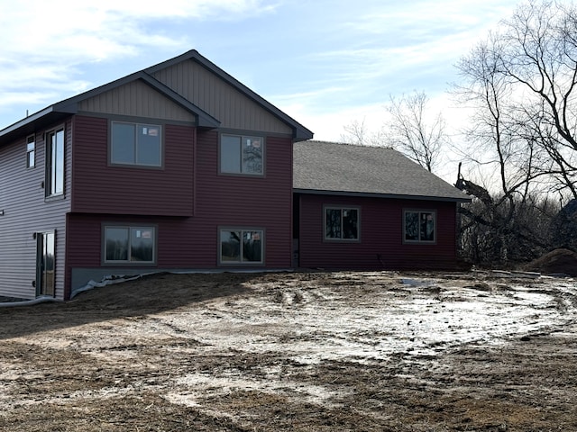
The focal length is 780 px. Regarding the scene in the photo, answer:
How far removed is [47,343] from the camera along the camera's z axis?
1204cm

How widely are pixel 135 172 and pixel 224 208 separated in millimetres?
3433

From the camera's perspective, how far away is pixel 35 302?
21625mm

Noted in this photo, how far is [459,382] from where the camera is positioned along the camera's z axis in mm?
8203

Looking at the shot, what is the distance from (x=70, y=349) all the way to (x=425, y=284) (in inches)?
400

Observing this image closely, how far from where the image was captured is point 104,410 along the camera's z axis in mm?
7137

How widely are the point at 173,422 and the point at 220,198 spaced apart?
17.7 meters

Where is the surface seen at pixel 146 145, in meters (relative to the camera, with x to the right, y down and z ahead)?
(-4.09, -2.04, 22.31)

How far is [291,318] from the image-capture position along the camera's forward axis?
14.6 metres

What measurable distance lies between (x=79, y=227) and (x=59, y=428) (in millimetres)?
15976

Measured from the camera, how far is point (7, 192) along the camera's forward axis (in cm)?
2700

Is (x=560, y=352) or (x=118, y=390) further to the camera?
(x=560, y=352)

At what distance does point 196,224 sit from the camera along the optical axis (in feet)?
78.3

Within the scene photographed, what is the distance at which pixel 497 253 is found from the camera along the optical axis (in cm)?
3562

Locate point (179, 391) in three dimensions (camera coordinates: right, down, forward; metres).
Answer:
(-1.13, 1.83, 8.05)

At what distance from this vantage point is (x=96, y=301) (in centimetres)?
1962

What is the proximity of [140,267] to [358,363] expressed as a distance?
46.7ft

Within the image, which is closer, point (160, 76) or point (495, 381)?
point (495, 381)

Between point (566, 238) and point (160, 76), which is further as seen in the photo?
point (566, 238)

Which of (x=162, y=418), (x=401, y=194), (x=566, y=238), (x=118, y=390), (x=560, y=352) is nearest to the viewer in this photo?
(x=162, y=418)

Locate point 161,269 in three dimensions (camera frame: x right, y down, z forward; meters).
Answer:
(-3.78, 1.60, 23.16)

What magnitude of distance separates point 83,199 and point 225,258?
5188mm

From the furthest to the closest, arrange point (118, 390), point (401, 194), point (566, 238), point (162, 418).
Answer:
point (566, 238) > point (401, 194) > point (118, 390) > point (162, 418)
